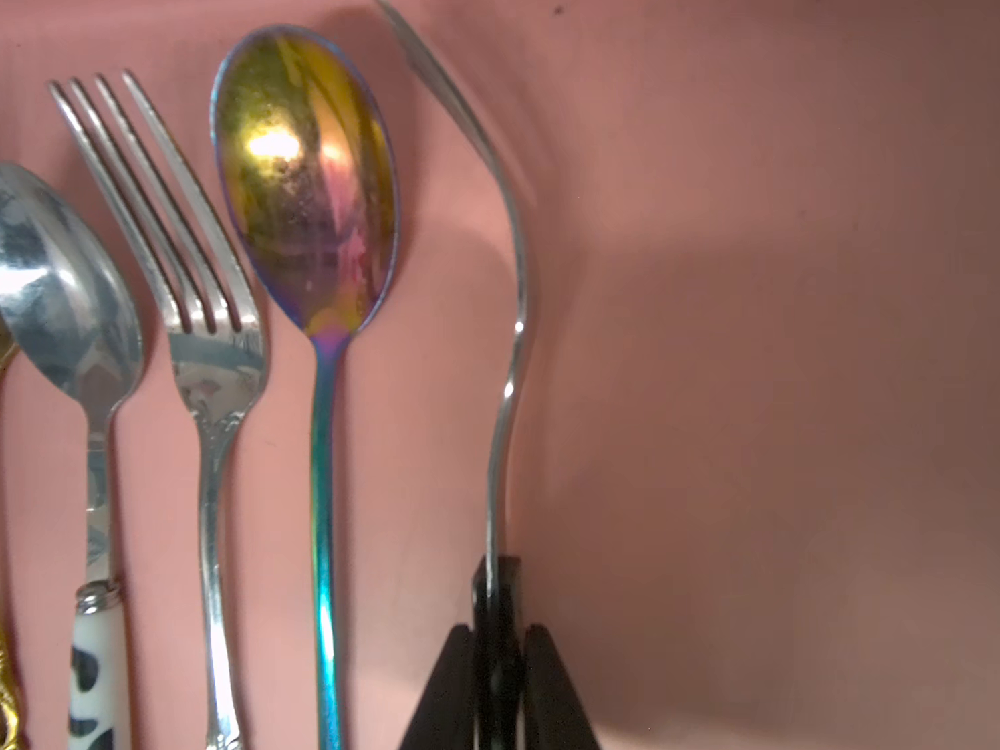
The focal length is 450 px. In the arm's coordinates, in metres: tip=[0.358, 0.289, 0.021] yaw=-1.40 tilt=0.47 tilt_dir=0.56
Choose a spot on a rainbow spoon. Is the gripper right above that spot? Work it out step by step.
Rainbow spoon: at (304, 177)
Spot straight below the gripper: (498, 649)
Gap right in the picture ≈ -0.035 m
Gap up in the picture ≈ 0.089 m
Picture right, in the arm's axes = (cos(yaw), sin(yaw)) = (cos(-1.40), sin(-1.40)) = (0.170, -0.985)
Picture up, in the arm's axes = (-sin(yaw), cos(yaw)) = (0.985, 0.170)
Move = gap right × picture right + gap up × picture up = -0.035 × (0.170, -0.985) + 0.089 × (0.985, 0.170) = (0.082, 0.050) m
New position = tip + move = (0.358, 0.289) + (0.082, 0.050) = (0.440, 0.339) m
Length of the move = √(0.082² + 0.050²) = 0.096 m
Lined up (within 0.02 m)? 0.096 ≥ 0.02, so no
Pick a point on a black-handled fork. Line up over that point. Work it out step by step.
Black-handled fork: at (521, 288)
Spot straight below the gripper: (498, 649)
Gap right in the picture ≈ 0.004 m
Gap up in the picture ≈ 0.071 m
Picture right, in the arm's axes = (cos(yaw), sin(yaw)) = (cos(-1.40), sin(-1.40)) = (0.170, -0.985)
Picture up, in the arm's axes = (-sin(yaw), cos(yaw)) = (0.985, 0.170)
Move = gap right × picture right + gap up × picture up = 0.004 × (0.170, -0.985) + 0.071 × (0.985, 0.170) = (0.071, 0.008) m
New position = tip + move = (0.358, 0.289) + (0.071, 0.008) = (0.429, 0.297) m
Length of the move = √(0.071² + 0.008²) = 0.071 m
Already lined up (within 0.02 m)? 0.071 ≥ 0.02, so no
